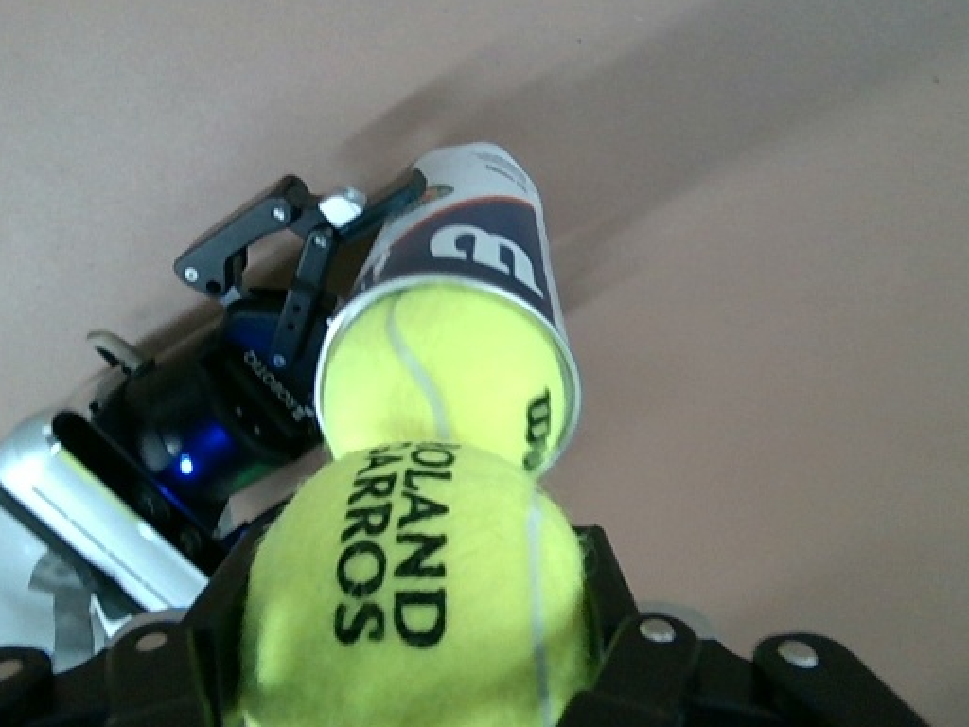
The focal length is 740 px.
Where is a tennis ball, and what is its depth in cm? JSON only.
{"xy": [415, 608], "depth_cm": 10.3}
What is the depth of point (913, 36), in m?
0.358
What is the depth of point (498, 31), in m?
0.363
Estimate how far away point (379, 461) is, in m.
0.126
